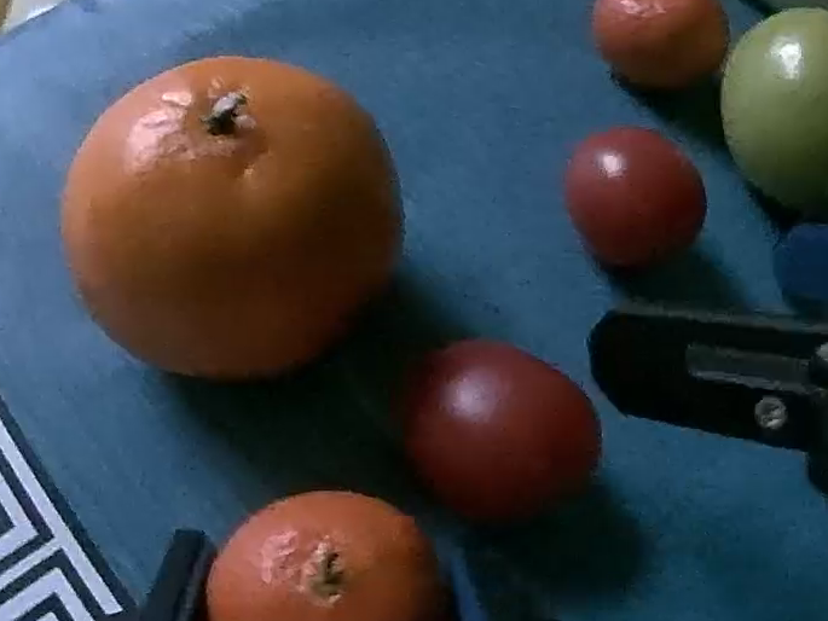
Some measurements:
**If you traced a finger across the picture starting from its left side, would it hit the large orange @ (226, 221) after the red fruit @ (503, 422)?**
no

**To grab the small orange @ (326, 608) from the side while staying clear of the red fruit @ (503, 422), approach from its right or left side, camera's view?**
left

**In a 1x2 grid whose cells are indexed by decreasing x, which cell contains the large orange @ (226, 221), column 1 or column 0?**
column 1

